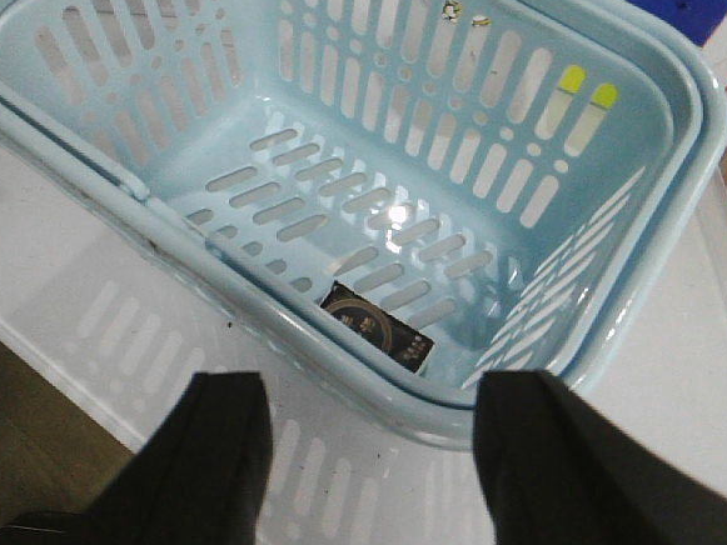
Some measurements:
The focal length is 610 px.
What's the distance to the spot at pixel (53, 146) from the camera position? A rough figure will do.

About 23 cm from the camera.

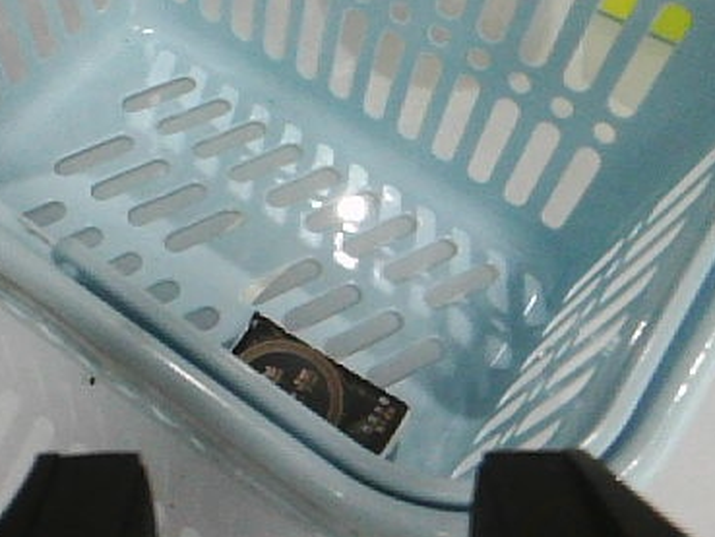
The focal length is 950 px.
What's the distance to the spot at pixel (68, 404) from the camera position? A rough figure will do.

About 39 cm from the camera.

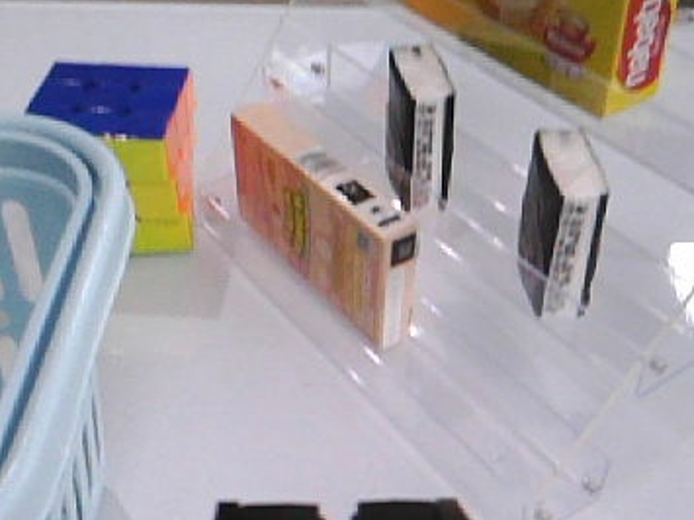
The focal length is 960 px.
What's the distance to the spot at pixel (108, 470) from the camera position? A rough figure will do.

About 48 cm from the camera.

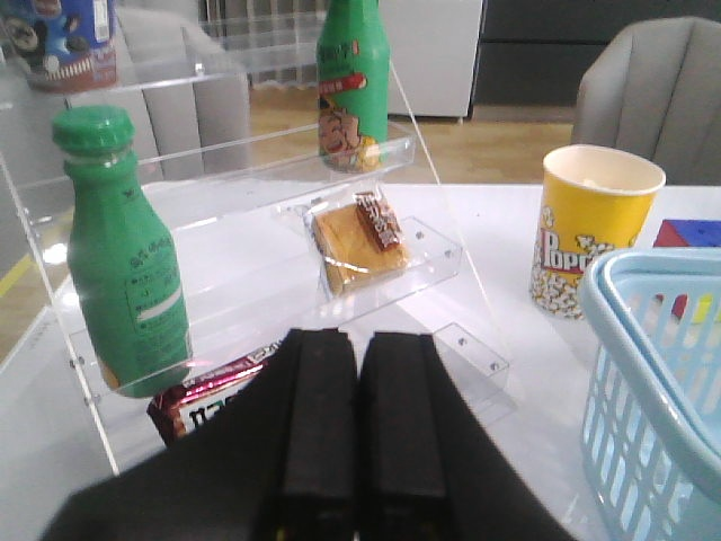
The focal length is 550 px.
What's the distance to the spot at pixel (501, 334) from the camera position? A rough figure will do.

About 62 cm from the camera.

